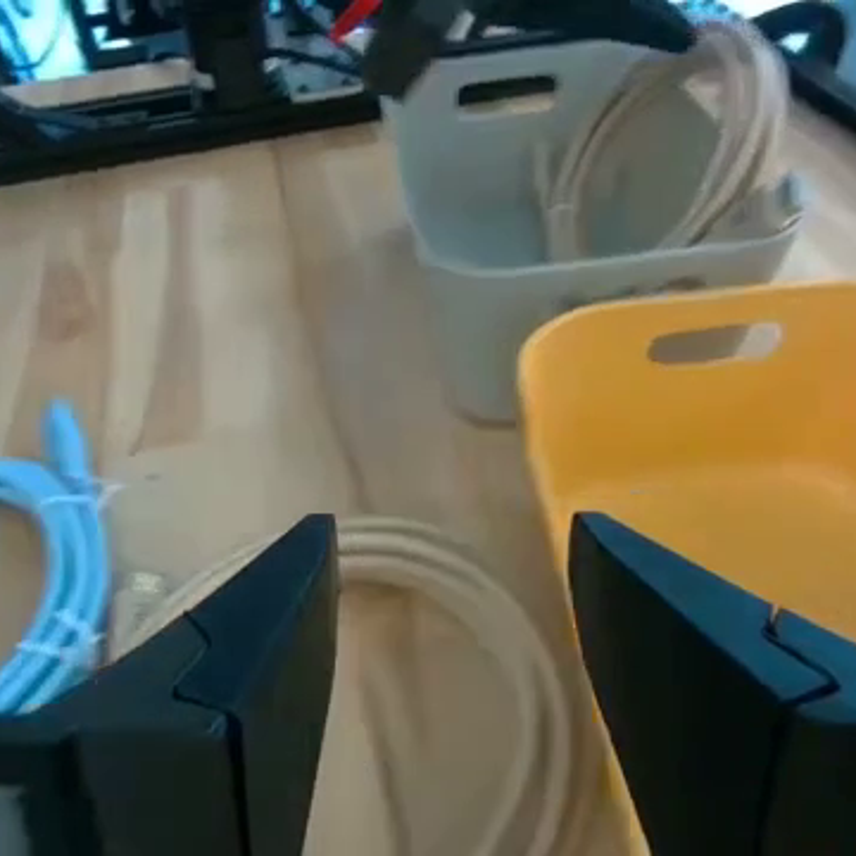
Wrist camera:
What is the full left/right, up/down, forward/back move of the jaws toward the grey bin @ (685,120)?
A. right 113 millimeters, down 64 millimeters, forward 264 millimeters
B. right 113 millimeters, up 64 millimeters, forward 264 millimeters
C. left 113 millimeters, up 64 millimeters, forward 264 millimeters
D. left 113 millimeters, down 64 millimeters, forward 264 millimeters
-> B
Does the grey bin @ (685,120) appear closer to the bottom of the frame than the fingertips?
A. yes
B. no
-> B
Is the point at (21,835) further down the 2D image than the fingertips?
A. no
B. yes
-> B
